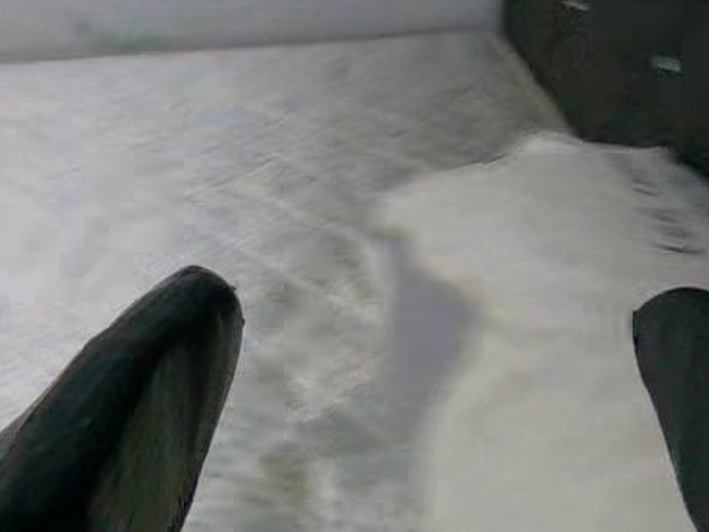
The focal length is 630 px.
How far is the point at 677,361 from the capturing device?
0.301 feet

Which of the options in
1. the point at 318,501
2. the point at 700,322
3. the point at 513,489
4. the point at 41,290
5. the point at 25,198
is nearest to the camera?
the point at 700,322

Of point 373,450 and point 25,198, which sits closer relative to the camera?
point 373,450

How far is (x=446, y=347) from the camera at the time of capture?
0.42m

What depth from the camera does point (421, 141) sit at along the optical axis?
912mm

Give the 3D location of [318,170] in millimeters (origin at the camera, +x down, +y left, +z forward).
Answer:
(-127, 47, 869)

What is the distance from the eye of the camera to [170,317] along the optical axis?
85 mm

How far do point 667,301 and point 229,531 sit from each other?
429mm

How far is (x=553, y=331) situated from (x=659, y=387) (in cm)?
26.0

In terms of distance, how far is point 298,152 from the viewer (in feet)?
3.00

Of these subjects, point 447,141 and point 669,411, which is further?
point 447,141

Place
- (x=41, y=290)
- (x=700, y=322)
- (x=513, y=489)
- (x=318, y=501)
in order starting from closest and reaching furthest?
(x=700, y=322), (x=513, y=489), (x=318, y=501), (x=41, y=290)

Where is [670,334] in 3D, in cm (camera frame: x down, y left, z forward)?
(1.0, -4.8, 9.4)

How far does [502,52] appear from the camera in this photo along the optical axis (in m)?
1.16

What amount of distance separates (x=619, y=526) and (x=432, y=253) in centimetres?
24.8

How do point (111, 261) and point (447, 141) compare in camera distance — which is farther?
point (447, 141)

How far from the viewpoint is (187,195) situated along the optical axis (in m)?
0.84

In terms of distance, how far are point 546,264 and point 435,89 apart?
2.350 ft

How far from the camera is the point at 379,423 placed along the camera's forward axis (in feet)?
1.73

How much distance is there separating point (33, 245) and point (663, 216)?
684mm

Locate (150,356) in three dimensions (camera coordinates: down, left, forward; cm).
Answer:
(1.1, 2.4, 7.5)

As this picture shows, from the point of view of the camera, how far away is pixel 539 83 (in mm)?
1009

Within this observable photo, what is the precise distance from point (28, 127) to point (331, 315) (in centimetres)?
70.0
